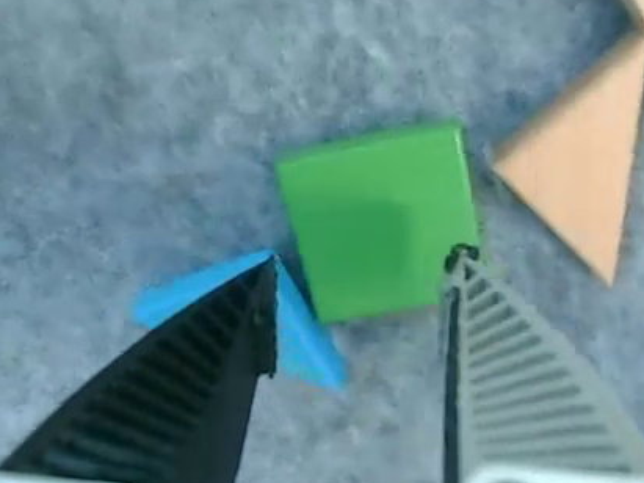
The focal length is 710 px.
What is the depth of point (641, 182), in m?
0.136
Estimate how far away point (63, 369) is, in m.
0.167
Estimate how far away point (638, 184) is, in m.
0.136
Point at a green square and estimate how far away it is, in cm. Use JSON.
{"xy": [376, 214], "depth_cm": 13.4}
